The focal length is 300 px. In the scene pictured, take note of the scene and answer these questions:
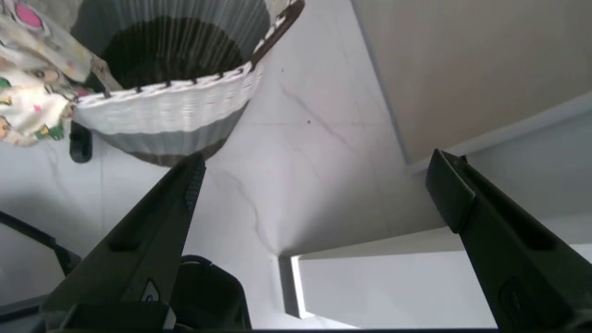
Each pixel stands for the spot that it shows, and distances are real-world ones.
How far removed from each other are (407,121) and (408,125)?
0.014 m

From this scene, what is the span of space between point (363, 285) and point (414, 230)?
2.105 ft

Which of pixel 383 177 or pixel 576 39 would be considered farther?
pixel 383 177

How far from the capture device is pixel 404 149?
1143 millimetres

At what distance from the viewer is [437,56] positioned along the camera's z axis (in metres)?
1.003

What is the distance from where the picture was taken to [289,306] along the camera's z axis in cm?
78.1

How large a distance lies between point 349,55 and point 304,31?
0.196 m

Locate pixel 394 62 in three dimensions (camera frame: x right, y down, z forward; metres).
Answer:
(0.381, -0.397, 1.146)

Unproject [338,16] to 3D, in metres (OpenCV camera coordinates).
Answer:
(0.175, -0.605, 1.208)

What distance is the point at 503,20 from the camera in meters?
0.835

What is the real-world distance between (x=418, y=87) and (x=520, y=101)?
32.8 centimetres

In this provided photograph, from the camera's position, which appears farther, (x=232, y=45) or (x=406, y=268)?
(x=232, y=45)

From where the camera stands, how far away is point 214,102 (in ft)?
1.486

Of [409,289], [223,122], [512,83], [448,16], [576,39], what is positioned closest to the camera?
[409,289]

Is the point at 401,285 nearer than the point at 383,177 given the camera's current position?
Yes

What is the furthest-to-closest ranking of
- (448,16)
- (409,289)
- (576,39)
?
(448,16) → (576,39) → (409,289)

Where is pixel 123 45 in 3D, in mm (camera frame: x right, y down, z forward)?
(-392, -276, 683)

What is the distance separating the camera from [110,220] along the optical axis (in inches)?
27.34

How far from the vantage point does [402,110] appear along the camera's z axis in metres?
1.133

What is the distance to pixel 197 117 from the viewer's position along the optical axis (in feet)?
1.559

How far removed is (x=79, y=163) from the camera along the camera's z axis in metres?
0.698

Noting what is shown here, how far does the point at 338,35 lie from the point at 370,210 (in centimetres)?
68.7

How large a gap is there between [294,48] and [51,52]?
0.846 metres
